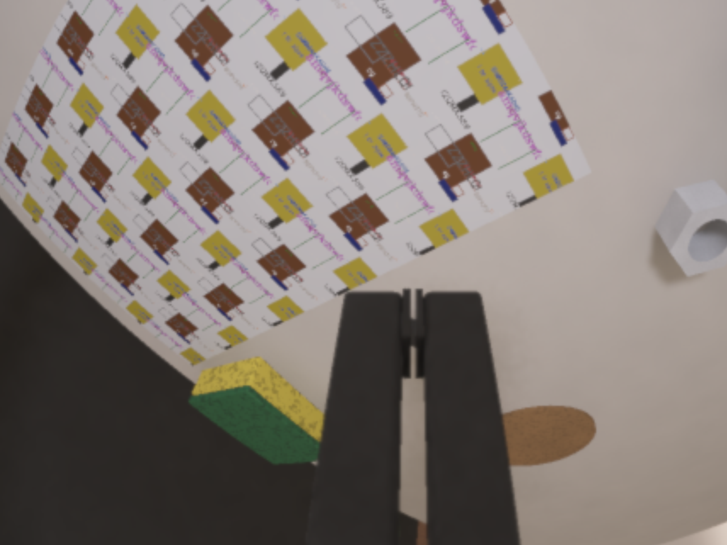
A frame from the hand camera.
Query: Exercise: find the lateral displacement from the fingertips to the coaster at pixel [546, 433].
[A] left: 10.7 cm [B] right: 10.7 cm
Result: B
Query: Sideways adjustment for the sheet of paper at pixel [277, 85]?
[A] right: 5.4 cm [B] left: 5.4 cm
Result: B
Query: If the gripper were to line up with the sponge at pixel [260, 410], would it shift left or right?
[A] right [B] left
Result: B
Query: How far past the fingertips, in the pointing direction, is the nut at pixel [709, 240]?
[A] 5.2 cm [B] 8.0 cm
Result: B
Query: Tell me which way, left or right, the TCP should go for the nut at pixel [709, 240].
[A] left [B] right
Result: B
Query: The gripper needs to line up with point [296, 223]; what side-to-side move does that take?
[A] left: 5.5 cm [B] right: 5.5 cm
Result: A
